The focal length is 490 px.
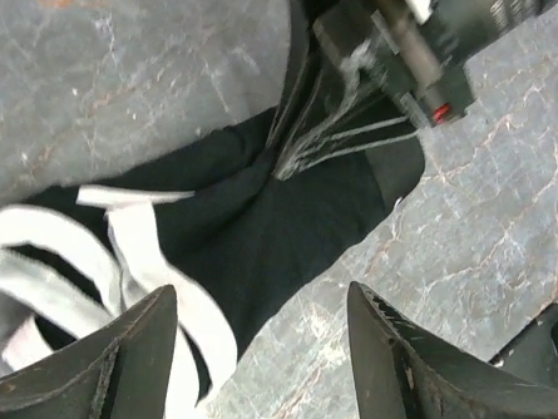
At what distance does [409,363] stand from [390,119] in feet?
0.536

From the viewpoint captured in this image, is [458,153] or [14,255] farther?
[458,153]

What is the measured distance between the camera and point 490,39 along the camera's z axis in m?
0.192

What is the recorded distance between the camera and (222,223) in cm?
24.9

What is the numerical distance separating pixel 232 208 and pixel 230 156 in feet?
0.092

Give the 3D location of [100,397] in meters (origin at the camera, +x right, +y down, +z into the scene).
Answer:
(-0.030, 0.031, 0.079)

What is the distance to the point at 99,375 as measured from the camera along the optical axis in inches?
3.19

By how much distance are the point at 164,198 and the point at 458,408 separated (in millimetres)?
188

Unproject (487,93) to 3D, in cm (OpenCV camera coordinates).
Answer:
(17.0, -9.5, 41.0)

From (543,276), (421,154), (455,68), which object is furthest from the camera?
(543,276)

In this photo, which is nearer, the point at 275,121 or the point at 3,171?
the point at 3,171

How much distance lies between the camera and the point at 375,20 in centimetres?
16.1

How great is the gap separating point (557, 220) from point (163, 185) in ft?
1.183

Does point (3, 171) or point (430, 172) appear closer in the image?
point (3, 171)

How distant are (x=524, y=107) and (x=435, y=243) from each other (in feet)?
0.591

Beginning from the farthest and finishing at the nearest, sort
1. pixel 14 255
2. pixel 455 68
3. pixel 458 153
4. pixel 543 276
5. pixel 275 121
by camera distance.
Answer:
pixel 543 276, pixel 458 153, pixel 275 121, pixel 455 68, pixel 14 255

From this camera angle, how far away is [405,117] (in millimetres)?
229

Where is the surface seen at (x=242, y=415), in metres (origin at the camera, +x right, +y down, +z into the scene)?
(-0.019, 0.106, 0.246)

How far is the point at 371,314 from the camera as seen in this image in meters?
0.114

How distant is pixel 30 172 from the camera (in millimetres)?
213

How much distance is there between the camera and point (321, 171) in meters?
0.289

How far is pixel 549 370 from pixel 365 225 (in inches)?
8.73

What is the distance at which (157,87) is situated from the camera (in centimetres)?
25.3
